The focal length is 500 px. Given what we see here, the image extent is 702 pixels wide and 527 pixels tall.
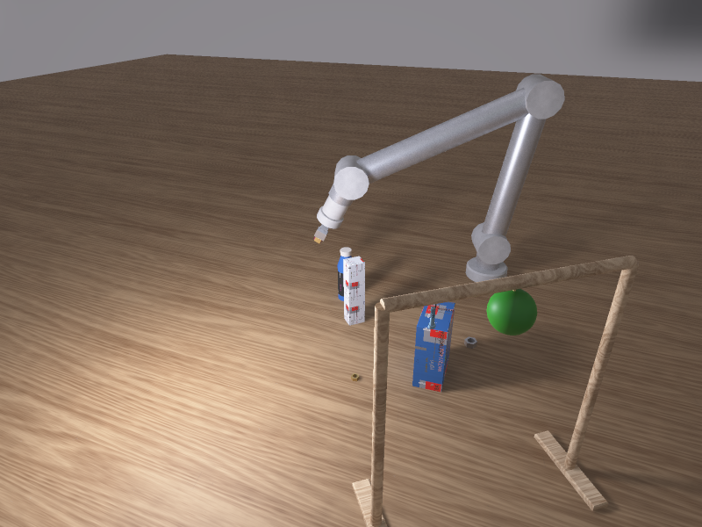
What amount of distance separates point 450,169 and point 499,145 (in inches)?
20.06

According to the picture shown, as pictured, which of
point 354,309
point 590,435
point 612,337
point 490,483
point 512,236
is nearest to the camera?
point 612,337

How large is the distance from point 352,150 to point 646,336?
5.695ft

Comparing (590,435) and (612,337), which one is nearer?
(612,337)

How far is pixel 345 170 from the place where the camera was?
49.11 inches

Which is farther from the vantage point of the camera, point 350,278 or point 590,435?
point 350,278

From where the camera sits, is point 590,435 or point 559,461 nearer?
point 559,461

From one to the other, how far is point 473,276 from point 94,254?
3.929 ft

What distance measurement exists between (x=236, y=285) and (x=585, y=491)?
3.269ft

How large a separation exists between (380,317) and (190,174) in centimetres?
192.7

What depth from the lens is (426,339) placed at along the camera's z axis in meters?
1.002

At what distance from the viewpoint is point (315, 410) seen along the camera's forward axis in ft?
3.322

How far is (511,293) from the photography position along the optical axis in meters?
0.635

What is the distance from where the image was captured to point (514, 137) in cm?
126.5

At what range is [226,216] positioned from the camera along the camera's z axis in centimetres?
186.7

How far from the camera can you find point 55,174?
2.300 meters

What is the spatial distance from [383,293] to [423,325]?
1.322 feet

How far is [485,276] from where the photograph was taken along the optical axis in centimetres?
141.4

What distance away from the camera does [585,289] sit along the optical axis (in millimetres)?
1407

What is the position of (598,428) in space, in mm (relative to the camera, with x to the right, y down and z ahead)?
(480, 320, 968)

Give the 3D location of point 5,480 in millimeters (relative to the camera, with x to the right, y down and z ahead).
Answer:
(-606, 380, 874)

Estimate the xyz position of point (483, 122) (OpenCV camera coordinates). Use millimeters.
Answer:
(325, -345, 1219)

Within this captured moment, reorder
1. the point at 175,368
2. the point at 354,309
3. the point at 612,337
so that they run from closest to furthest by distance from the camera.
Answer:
the point at 612,337, the point at 175,368, the point at 354,309
